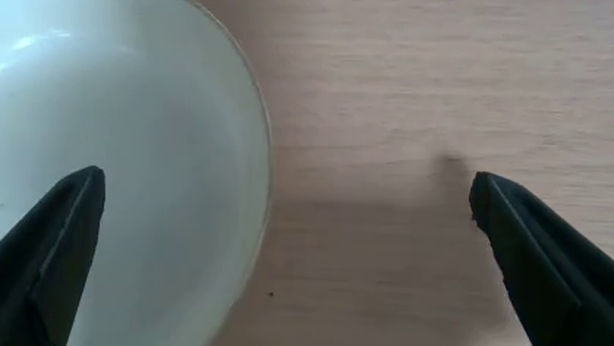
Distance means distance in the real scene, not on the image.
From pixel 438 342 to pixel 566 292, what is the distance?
0.060 meters

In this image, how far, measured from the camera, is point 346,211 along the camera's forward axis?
0.154 meters

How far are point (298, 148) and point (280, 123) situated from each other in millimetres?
11

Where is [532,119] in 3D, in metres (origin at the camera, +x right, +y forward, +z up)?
(0.071, 0.161, 0.017)

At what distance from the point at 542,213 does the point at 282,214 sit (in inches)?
2.95

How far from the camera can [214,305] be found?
137 millimetres

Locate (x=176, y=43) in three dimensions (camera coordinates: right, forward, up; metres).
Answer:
(-0.043, 0.156, 0.043)

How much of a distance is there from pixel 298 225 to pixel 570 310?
0.082 m

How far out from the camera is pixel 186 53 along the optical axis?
156mm

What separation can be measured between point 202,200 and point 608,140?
0.418 ft

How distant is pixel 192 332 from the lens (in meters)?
0.135

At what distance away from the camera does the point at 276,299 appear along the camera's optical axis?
5.78 inches

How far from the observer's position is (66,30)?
16.3cm

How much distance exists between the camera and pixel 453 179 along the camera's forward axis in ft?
0.510

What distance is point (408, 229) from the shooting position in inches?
5.95

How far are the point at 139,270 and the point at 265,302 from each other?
0.042 m

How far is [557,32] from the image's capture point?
0.169m

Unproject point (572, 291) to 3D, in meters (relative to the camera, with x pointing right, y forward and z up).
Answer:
(0.047, 0.089, -0.021)
